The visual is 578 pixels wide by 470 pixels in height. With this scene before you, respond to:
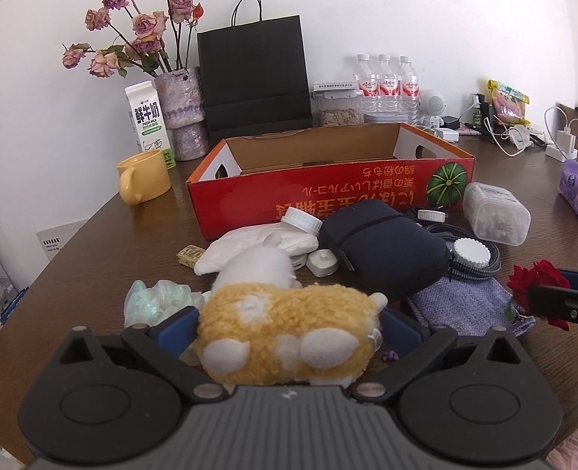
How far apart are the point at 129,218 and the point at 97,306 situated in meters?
0.216

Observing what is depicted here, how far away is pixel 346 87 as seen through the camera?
0.548 meters

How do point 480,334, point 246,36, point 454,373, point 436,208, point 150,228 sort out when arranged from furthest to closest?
point 246,36 → point 150,228 → point 436,208 → point 480,334 → point 454,373

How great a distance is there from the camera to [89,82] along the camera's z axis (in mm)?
622

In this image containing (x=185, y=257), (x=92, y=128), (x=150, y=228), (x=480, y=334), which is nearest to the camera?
(x=480, y=334)

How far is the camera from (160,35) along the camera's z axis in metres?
0.451

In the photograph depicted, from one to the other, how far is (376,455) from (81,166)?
1085 millimetres

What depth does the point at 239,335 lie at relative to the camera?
0.121 meters

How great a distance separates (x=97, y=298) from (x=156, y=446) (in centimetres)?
27.7

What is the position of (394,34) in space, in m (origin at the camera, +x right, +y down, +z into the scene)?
(0.300, -0.576, 0.605)

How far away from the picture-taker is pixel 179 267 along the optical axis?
0.278 meters

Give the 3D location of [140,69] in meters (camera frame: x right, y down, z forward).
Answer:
(-0.438, -0.490, 0.630)

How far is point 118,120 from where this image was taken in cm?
70.2

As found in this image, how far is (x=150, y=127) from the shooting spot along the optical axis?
0.576 metres

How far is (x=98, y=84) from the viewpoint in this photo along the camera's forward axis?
24.80 inches

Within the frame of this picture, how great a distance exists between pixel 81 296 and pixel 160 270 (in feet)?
0.356

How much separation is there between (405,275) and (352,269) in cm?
3.9

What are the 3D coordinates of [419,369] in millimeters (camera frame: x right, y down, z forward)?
(37, 38, 65)

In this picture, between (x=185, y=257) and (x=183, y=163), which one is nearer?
(x=185, y=257)

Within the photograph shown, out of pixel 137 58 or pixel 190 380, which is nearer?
pixel 190 380

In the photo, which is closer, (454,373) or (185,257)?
(454,373)

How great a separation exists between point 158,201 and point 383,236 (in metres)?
0.399

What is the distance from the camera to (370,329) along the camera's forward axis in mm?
118
